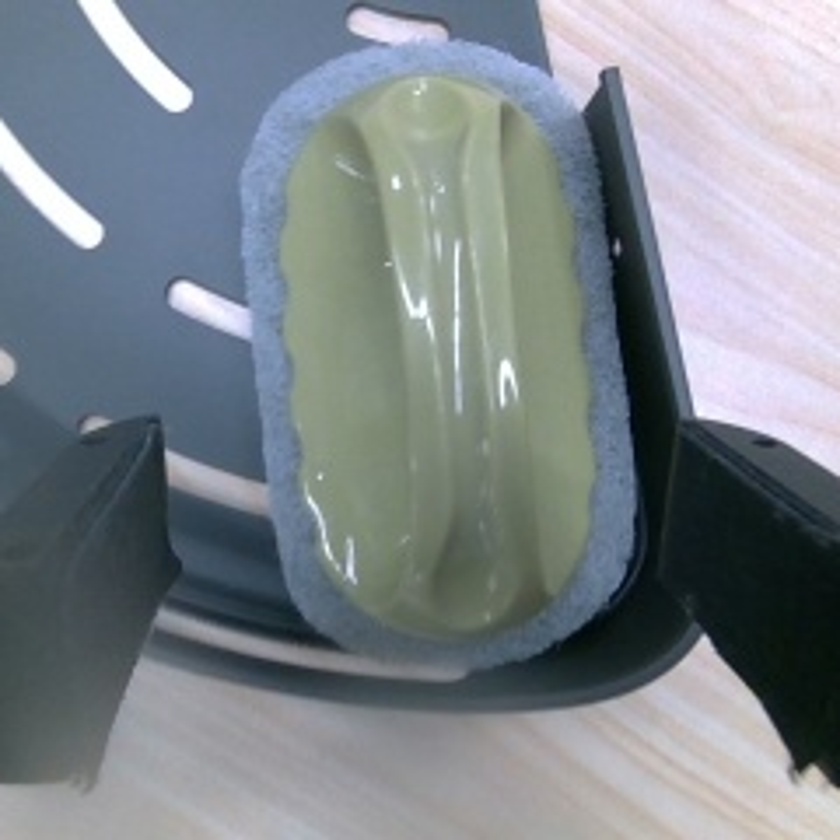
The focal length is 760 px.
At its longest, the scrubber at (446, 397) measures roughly 136 mm.
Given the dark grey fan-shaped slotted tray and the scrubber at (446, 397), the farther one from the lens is the dark grey fan-shaped slotted tray.
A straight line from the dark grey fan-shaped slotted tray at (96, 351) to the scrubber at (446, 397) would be 96 mm long.
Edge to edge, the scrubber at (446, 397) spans 78 mm.
